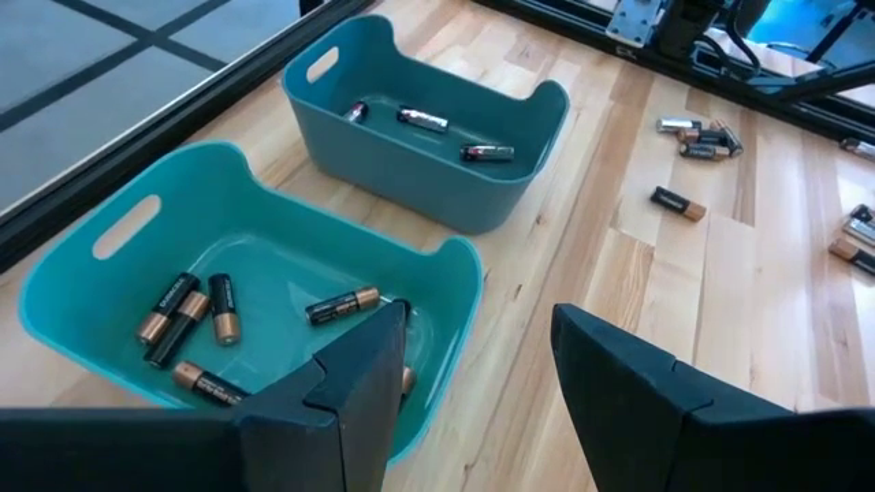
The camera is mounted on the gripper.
left or right from the gripper to the battery at (408,115): Left.
offset from gripper axis to the teal bin at (393,157): Left: 1.8 in / up: 0.4 in.
the teal bin at (393,157) forward distance from tips along the gripper's axis: 8.8 in.
the battery at (408,115) along-axis distance ahead of gripper: 13.6 in.
